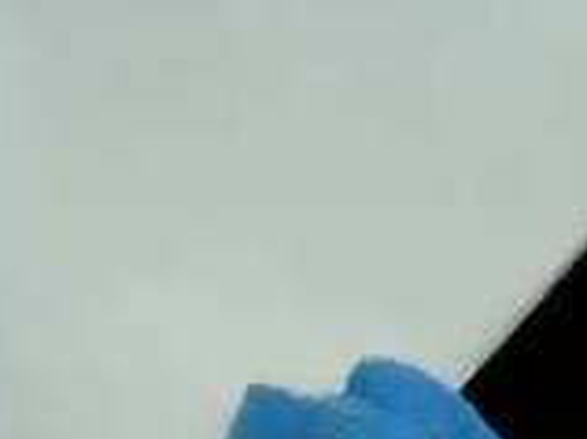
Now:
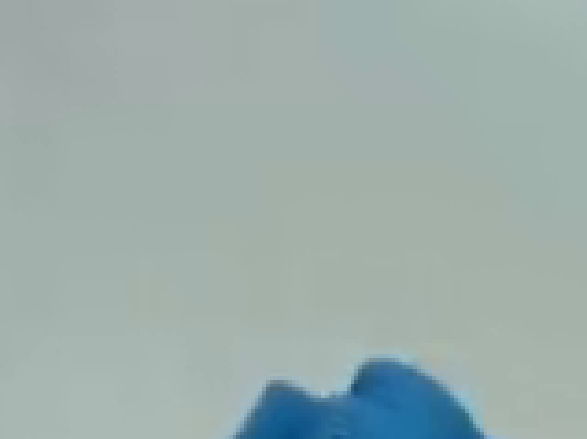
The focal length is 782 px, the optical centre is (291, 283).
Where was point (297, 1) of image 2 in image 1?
out of view
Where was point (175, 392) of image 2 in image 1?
[548, 117]
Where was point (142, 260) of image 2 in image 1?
[485, 36]
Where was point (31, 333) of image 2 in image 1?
[401, 87]
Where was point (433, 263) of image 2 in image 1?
out of view
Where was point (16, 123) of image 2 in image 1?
out of view
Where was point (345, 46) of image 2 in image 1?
out of view
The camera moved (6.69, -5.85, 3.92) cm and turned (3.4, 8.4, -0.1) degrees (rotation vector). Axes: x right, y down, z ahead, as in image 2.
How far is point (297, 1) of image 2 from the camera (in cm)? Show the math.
Match in image 1: out of view, so can't triangulate
Estimated depth ~ 29.1 cm
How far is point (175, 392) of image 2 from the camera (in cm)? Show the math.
Match in image 1: (548, 117)
Lens distortion: too large to triangulate
Estimated depth ~ 17.6 cm
